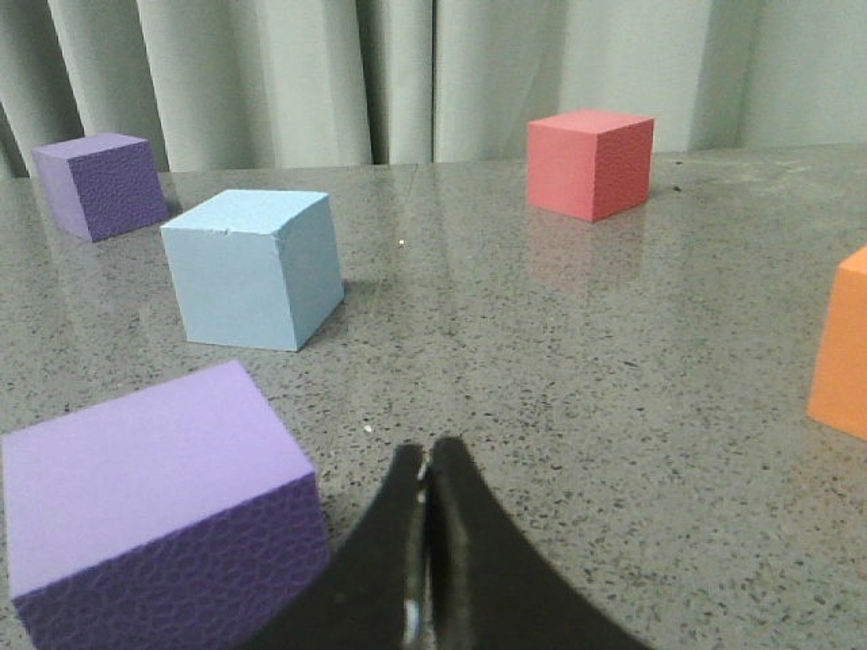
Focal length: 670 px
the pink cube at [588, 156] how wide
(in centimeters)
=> approximately 8.2 centimeters
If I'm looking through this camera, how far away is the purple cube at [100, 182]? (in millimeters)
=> approximately 466 millimeters
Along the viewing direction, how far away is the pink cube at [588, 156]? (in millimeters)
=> approximately 434 millimeters
